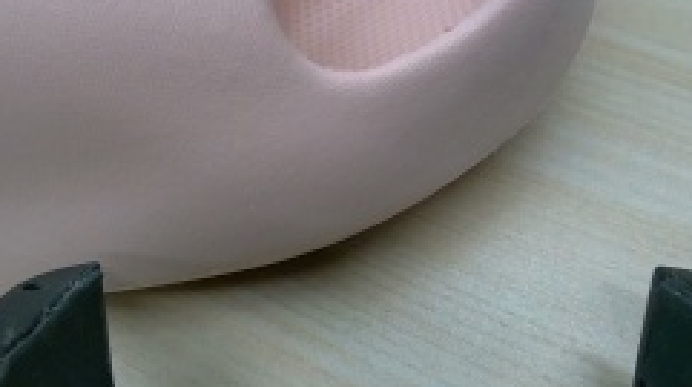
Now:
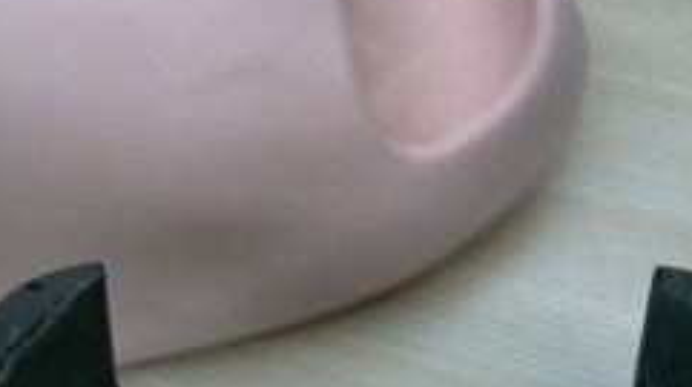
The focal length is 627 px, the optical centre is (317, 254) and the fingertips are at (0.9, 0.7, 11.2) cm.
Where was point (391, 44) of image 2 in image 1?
out of view
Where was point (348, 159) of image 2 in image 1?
[242, 71]
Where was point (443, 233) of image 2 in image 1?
[367, 195]
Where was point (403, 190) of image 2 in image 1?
[316, 125]
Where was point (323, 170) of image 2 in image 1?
[204, 82]
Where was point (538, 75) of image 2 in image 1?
[520, 0]
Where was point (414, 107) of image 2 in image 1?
[358, 28]
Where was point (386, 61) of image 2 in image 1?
out of view
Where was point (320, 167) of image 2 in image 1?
[201, 77]
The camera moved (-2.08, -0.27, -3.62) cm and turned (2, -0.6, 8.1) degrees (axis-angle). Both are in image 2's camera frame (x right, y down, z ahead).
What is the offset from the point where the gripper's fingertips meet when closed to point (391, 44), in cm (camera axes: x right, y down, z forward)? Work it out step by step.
In image 1: out of view, so can't triangulate
Depth by eye ≈ 17.7 cm
Right of the camera = (x - centre x) × depth / focal length = (391 - 317) × 17.7 / 627 = 2.1 cm
Down from the camera = (y - centre y) × depth / focal length = (44 - 254) × 17.7 / 627 = -5.9 cm
From the fingertips = (right, down, depth) - fingertips = (2.1, -5.9, 17.7) - (0.9, 0.7, 11.2) = (1.2, -6.6, 6.5) cm
Would the fingertips close on that exact spot? no
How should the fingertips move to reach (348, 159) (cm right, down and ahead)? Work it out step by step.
In image 1: (242, 71)
Lens distortion: small
Without the rotation = (242, 71) rotated by (-2, 0.6, -8.1) degrees = (226, 106)
Disparity in x = 226 - 348 = -122 px
Pixels from centre = 226 - 317 = -91 px
Depth = (focal length × move right - pixels from centre × move ahead) / disparity = (627 × (-2.08) - (-91) × (-3.62)) / (-122) = (-1304.16 - 329.42) / (-122) = -1633.58 / (-122) = 13.4 cm
Right of the camera = (x - centre x) × depth / focal length = (348 - 317) × 13.4 / 627 = 0.7 cm
Down from the camera = (y - centre y) × depth / focal length = (159 - 254) × 13.4 / 627 = -2.0 cm
From the fingertips = (right, down, depth) - fingertips = (0.7, -2.0, 13.4) - (0.9, 0.7, 11.2) = (-0.2, -2.7, 2.2) cm
Would the fingertips close on that exact spot? no
